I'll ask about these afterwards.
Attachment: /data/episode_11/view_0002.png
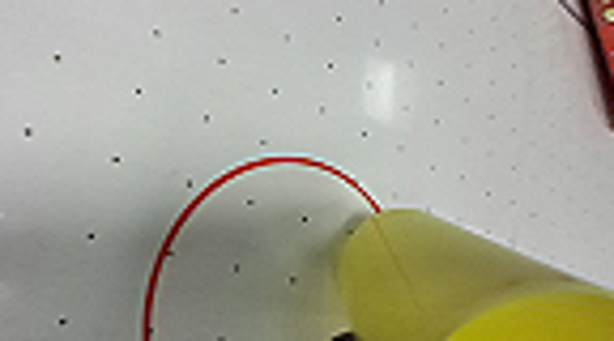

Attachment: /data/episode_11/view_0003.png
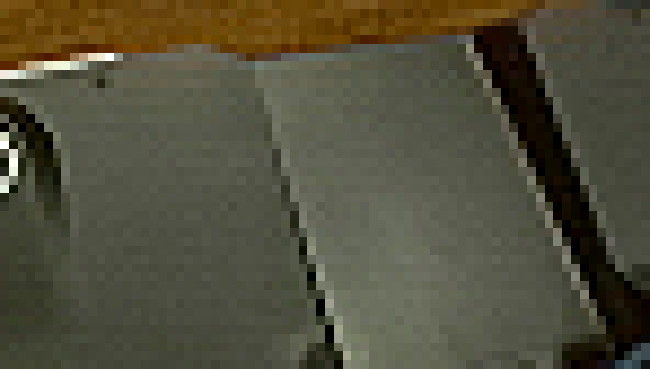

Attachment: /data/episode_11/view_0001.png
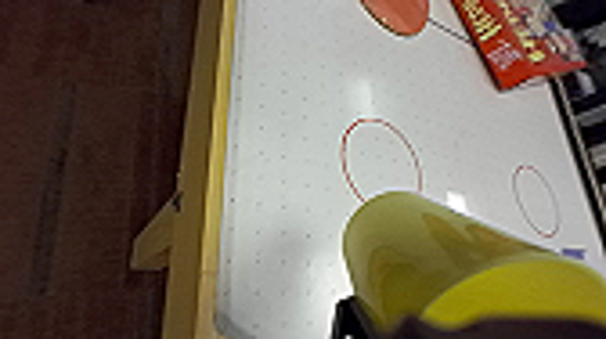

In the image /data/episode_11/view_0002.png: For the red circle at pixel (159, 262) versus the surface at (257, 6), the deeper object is the surface at (257, 6).
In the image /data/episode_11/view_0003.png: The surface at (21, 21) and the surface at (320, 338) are 0.473 m apart.
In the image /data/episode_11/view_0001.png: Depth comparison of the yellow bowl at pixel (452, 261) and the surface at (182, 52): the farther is the surface at (182, 52).
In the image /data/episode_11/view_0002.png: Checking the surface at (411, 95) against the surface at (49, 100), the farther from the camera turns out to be the surface at (411, 95).
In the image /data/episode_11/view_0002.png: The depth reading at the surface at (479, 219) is 0.233 m.
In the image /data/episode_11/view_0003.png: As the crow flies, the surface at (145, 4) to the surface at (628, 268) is 0.510 m.
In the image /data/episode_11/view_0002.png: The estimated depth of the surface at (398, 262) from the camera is 0.126 m.
